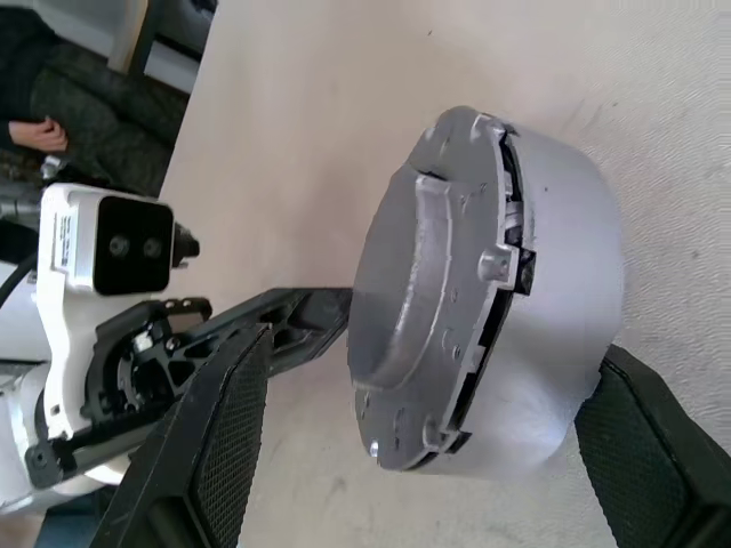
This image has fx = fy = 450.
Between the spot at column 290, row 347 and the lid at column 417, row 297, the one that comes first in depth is the lid at column 417, row 297.
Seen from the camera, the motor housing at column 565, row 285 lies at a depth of 8 centimetres.
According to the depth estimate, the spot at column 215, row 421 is 7 centimetres from the camera.
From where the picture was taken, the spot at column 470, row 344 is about 8 centimetres away.
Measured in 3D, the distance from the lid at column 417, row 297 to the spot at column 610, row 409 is 4 centimetres.
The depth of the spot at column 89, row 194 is 16 centimetres.
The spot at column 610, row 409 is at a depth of 8 centimetres.
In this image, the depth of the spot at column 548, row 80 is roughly 15 centimetres.
